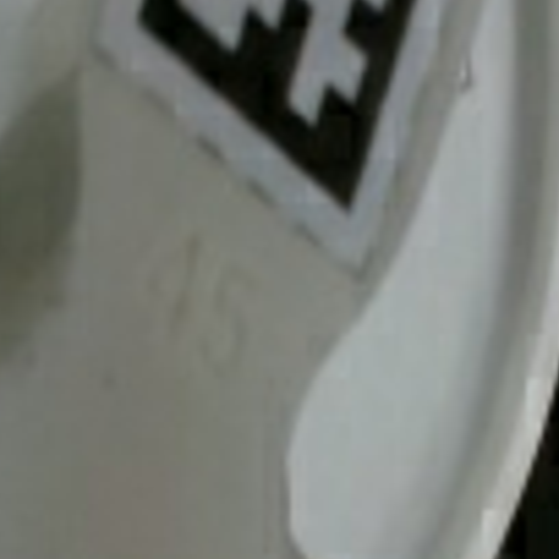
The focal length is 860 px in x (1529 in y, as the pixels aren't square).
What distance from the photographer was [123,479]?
3.10 inches

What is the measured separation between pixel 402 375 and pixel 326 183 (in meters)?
0.13

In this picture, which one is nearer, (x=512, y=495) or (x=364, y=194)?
(x=364, y=194)

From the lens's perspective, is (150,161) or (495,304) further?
(495,304)

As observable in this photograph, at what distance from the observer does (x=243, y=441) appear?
79 mm

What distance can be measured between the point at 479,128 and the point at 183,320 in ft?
0.42

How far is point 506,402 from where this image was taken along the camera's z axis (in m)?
0.19

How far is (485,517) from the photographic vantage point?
0.20 metres

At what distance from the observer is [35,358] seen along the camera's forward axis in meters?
0.08

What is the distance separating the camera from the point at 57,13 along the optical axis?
18.2cm

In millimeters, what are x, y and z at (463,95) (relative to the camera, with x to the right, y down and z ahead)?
(41, -23, 190)

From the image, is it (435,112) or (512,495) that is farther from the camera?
(512,495)

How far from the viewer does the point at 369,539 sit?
0.681ft

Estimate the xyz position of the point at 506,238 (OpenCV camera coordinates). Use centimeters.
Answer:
(5.1, -0.5, 19.2)

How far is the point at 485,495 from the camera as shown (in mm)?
197

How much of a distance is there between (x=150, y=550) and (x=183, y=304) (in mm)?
14

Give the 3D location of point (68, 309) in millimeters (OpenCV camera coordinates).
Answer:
(-18, 2, 76)

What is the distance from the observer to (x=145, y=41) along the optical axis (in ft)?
0.23

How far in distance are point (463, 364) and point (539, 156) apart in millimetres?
33
